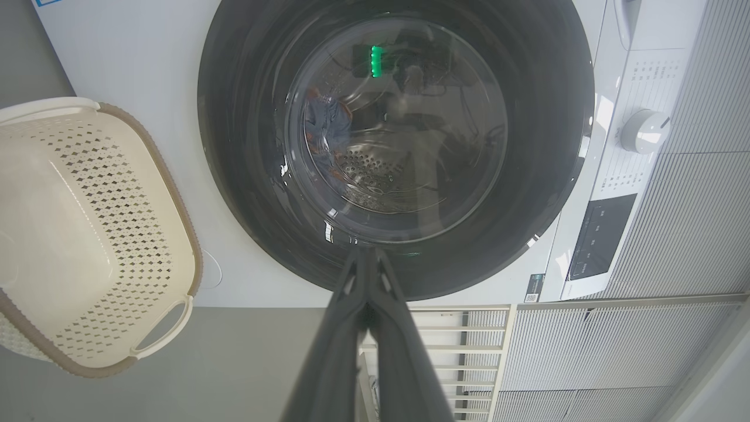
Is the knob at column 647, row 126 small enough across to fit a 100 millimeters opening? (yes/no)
yes
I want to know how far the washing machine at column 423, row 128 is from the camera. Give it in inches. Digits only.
15.5
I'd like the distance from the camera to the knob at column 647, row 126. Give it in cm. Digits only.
35.3
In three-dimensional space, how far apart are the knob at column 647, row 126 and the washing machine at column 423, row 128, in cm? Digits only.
28.6
